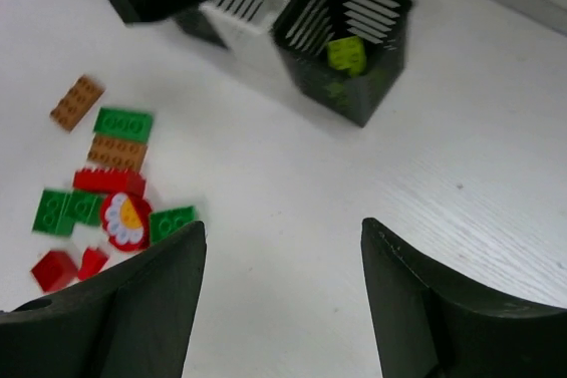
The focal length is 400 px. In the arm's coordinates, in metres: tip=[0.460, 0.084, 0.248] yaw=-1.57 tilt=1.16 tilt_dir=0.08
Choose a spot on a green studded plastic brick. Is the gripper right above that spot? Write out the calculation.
Green studded plastic brick: pixel (50, 220)
Where the gripper would land: (338, 264)
Error right in the picture ≈ -0.299 m
Error up in the picture ≈ 0.051 m
Picture right, in the arm's axes = (cos(yaw), sin(yaw)) = (cos(-1.57), sin(-1.57)) = (0.001, -1.000)
Picture up, in the arm's axes = (-sin(yaw), cos(yaw)) = (1.000, 0.001)
Move = error right × picture right + error up × picture up = -0.299 × (0.001, -1.000) + 0.051 × (1.000, 0.001) = (0.051, 0.299) m
New position = tip + move = (0.460, 0.084) + (0.051, 0.299) = (0.511, 0.383) m
Length of the move = √(0.051² + 0.299²) = 0.303 m
Lined up (within 0.02 m)? 0.303 ≥ 0.02, so no
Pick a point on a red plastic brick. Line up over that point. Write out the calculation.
Red plastic brick: pixel (55, 272)
Where the gripper would land: (338, 264)
Error right in the picture ≈ -0.283 m
Error up in the picture ≈ -0.003 m
Picture right, in the arm's axes = (cos(yaw), sin(yaw)) = (cos(-1.57), sin(-1.57)) = (0.001, -1.000)
Picture up, in the arm's axes = (-sin(yaw), cos(yaw)) = (1.000, 0.001)
Move = error right × picture right + error up × picture up = -0.283 × (0.001, -1.000) + (-0.003) × (1.000, 0.001) = (-0.003, 0.283) m
New position = tip + move = (0.460, 0.084) + (-0.003, 0.283) = (0.457, 0.367) m
Length of the move = √((-0.003)² + 0.283²) = 0.283 m
Lined up already (within 0.02 m)? 0.283 ≥ 0.02, so no
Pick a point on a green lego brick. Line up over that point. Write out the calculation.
Green lego brick: pixel (115, 123)
Where the gripper would land: (338, 264)
Error right in the picture ≈ -0.236 m
Error up in the picture ≈ 0.155 m
Picture right, in the arm's axes = (cos(yaw), sin(yaw)) = (cos(-1.57), sin(-1.57)) = (0.001, -1.000)
Picture up, in the arm's axes = (-sin(yaw), cos(yaw)) = (1.000, 0.001)
Move = error right × picture right + error up × picture up = -0.236 × (0.001, -1.000) + 0.155 × (1.000, 0.001) = (0.155, 0.236) m
New position = tip + move = (0.460, 0.084) + (0.155, 0.236) = (0.615, 0.320) m
Length of the move = √(0.155² + 0.236²) = 0.282 m
Lined up already (within 0.02 m)? 0.282 ≥ 0.02, so no
